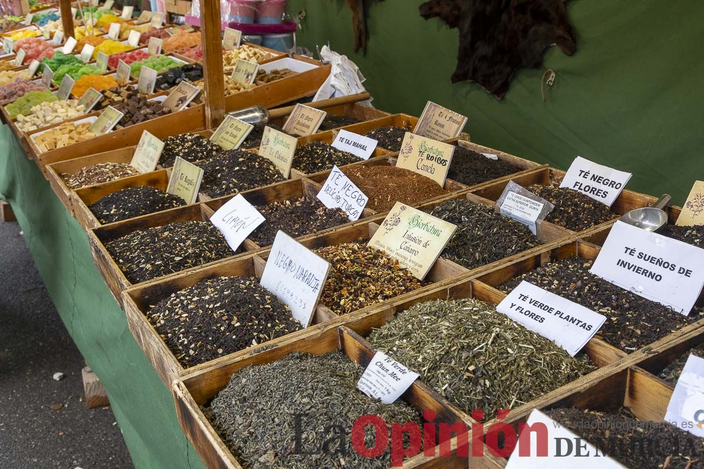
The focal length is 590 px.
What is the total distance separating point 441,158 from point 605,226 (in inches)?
26.1

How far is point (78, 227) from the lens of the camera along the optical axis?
2.20 m

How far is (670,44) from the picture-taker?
2418 mm

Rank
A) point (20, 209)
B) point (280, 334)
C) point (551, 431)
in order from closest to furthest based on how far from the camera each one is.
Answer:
point (551, 431), point (280, 334), point (20, 209)

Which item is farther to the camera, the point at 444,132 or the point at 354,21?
the point at 354,21

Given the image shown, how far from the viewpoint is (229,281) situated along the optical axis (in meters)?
1.52

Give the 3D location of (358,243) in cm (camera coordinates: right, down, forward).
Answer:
(2, 3, 176)

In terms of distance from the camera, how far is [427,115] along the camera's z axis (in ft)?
8.70

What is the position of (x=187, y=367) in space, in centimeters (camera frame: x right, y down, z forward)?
(-36, 29, 128)

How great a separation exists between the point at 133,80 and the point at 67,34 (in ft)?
4.94

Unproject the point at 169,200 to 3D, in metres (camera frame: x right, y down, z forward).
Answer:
(-0.65, -0.12, 2.11)

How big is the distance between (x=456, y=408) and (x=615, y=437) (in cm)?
26

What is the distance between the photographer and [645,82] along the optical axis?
255 centimetres

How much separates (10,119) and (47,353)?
1277 millimetres

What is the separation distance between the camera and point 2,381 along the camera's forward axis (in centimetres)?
284

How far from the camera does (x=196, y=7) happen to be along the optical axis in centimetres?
480

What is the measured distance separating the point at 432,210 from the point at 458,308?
64 cm

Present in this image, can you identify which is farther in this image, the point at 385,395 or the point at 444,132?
the point at 444,132

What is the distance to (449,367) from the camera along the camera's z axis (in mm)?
1138

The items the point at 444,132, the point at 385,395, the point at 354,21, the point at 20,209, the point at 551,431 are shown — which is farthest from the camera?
the point at 354,21

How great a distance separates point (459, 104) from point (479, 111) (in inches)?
8.0

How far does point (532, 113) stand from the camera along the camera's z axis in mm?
3160

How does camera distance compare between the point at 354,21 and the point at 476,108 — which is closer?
the point at 476,108
